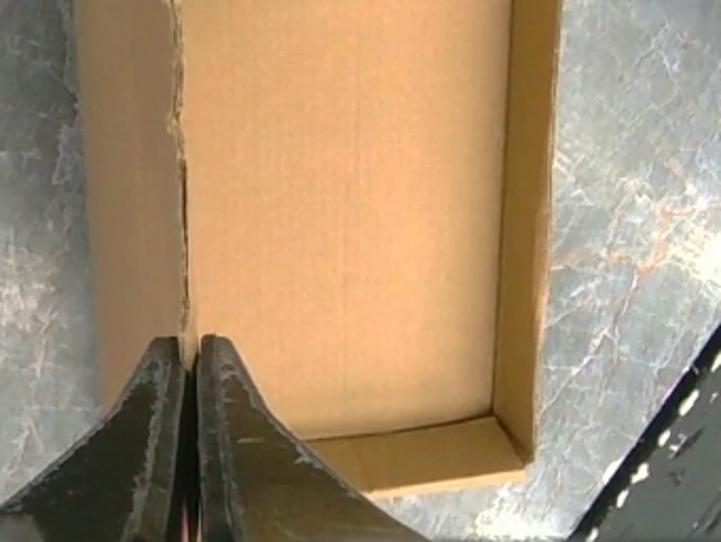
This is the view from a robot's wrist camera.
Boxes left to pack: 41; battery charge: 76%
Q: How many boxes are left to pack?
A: 41 boxes
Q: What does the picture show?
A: A gripper's dark, worn jaws are at the edge of an open, empty cardboard box on a grey marbled surface.
Q: how far away is the box at (x=352, y=130) from the camera in this shot
A: 30.5 centimetres
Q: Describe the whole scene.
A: An open cardboard box with nothing in it lies on a grey, marble-patterned surface, seen from above. Two dark, scuffed gripper jaws reach in from the bottom left, meeting at the box's left wall. A dark object with a row of pale spots along its edge shows in the bottom right corner.
Q: Tell me the distance from the camera to the spot at (x=237, y=94).
A: 29.0 centimetres
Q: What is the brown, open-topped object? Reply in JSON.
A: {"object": "cardboard box"}
